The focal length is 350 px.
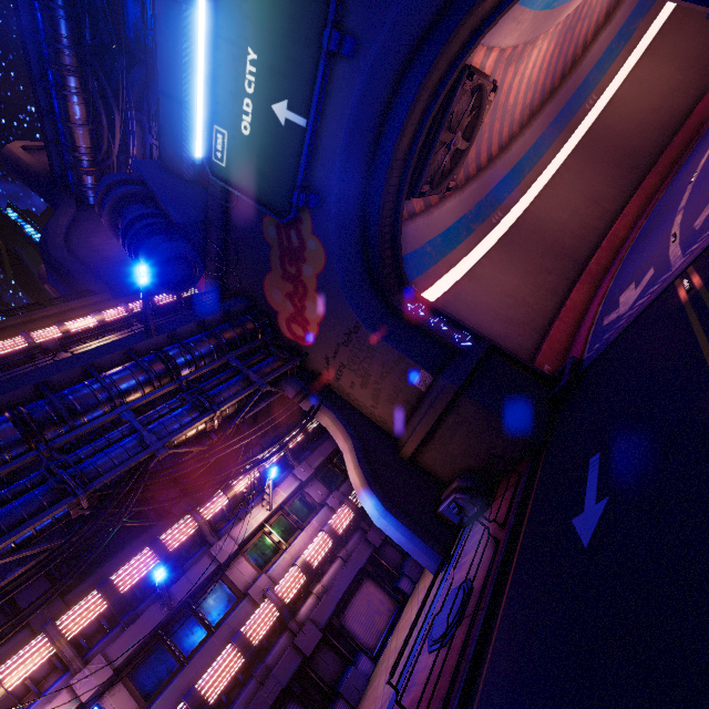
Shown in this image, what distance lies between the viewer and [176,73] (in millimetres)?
18062

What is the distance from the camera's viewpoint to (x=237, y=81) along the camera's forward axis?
13.8m

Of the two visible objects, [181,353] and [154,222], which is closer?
[181,353]

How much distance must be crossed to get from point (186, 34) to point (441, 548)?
2581cm

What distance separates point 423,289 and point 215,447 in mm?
13938

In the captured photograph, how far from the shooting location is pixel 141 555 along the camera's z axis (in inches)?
524

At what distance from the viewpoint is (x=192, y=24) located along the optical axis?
1672cm

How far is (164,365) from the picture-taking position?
15086mm

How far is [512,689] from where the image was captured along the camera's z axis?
6.21m

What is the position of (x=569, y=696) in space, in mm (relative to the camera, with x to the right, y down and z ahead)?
(3070, 4869, 5051)

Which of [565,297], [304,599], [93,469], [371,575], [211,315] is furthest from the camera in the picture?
[565,297]

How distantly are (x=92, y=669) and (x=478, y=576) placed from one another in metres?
12.4

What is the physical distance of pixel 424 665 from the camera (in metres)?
9.62

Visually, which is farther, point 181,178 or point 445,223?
point 445,223

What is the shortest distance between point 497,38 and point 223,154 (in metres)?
13.0

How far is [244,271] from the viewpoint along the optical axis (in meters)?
19.2

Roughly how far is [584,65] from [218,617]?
46.2 metres

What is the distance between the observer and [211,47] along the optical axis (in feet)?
45.2

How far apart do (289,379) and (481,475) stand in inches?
406

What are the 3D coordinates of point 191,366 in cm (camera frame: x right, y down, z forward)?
(-736, 52, 1596)

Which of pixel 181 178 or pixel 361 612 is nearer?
pixel 361 612

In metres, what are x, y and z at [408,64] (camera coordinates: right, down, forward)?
(1.99, -10.71, 13.11)

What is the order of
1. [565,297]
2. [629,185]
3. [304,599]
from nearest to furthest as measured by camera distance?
[304,599]
[565,297]
[629,185]
